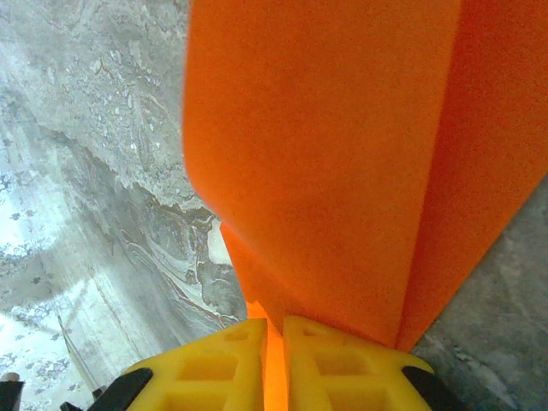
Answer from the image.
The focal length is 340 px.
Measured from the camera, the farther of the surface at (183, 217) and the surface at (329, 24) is the surface at (183, 217).
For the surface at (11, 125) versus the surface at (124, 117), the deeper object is the surface at (11, 125).
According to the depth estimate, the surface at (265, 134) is 80 mm from the camera.
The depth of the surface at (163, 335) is 182 mm.
